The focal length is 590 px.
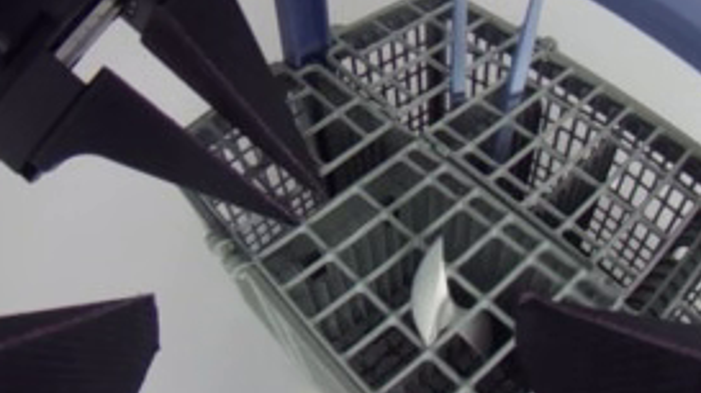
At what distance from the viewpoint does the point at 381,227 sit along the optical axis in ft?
0.58

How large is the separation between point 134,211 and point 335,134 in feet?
0.63

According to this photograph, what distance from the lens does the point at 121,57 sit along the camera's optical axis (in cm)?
44.7

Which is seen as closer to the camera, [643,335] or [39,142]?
[643,335]

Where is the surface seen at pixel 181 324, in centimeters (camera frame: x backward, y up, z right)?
(-29.9, -6.9, -9.0)

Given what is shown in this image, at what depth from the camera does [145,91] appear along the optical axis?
16.42 inches

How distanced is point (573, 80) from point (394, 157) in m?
0.08

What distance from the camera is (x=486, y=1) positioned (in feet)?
1.45

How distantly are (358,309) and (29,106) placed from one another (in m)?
0.11

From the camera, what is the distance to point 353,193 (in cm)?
18.5

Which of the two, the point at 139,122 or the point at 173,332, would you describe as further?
the point at 173,332

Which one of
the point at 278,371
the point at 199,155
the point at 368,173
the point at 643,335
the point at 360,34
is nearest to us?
the point at 643,335

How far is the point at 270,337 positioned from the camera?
0.952 ft

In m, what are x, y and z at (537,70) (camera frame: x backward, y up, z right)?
(-0.218, 0.049, 0.074)

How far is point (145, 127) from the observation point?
0.14m

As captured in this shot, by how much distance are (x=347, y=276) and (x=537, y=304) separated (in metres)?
0.08

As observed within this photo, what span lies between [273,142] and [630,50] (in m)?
0.33

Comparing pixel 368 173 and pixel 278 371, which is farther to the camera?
pixel 278 371

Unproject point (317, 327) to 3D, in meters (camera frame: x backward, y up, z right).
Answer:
(-0.162, -0.037, -0.009)

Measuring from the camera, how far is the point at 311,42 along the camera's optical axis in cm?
21.7

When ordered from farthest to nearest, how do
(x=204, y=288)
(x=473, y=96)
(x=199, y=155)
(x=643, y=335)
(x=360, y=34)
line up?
1. (x=204, y=288)
2. (x=360, y=34)
3. (x=473, y=96)
4. (x=199, y=155)
5. (x=643, y=335)

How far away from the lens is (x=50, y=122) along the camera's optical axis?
13.4 cm

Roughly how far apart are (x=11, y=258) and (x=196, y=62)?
26.6 cm
